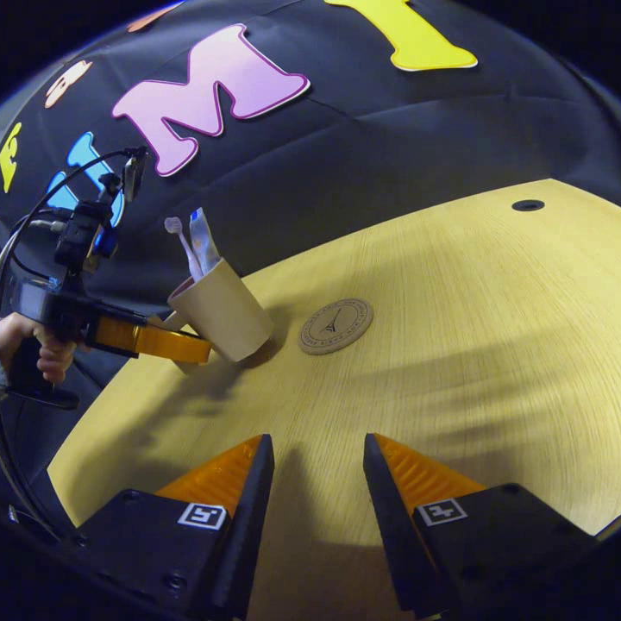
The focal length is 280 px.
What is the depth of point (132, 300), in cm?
77.6
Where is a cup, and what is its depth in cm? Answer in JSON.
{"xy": [213, 303], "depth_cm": 26.3}
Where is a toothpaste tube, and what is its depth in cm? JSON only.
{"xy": [205, 251], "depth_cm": 26.1}
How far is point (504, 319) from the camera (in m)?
0.184
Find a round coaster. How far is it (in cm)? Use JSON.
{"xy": [335, 326], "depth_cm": 30.7}
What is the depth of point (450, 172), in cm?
40.1
